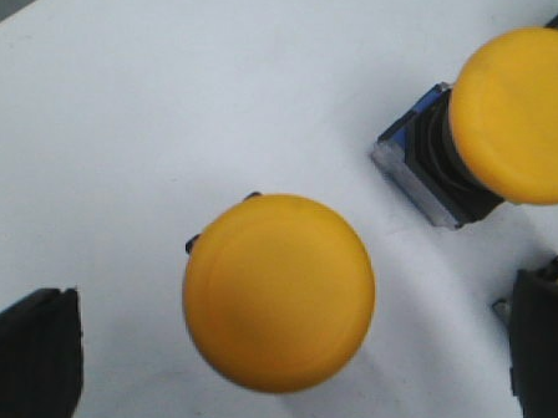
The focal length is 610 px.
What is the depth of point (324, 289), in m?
0.120
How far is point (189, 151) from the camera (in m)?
0.196
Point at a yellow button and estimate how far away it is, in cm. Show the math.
Pixel: (278, 286)
Edge pixels: (279, 195), (279, 391)
Apparent size = 391 - 195 = 196 px
Actual size ≈ 3.8 cm
Distance from the camera = focal length × actual size / apparent size = 610 × 3.8 / 196 = 11.8 cm
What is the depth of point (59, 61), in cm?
19.5
